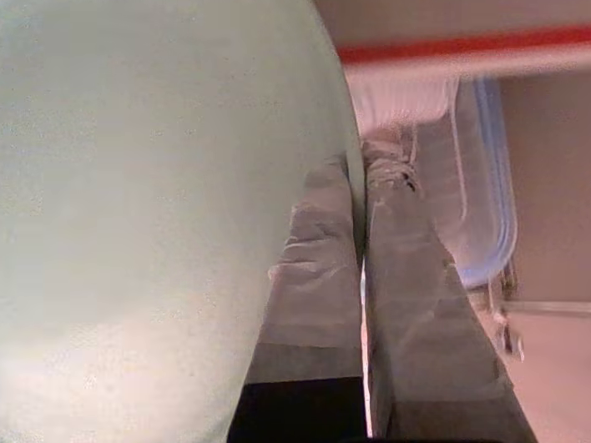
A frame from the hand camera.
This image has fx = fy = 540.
the red-edged shelf seen at [535, 34]–the point at [385, 101] distance: 22 cm.
distance camera to the point at [547, 13]: 19 cm.
the red-edged shelf seen at [535, 34] depth value: 19 cm.
more distant of the point at [137, 135] / the point at [385, 101]: The point at [385, 101].
straight-line distance the point at [547, 13] to the point at [137, 135]: 15 cm.
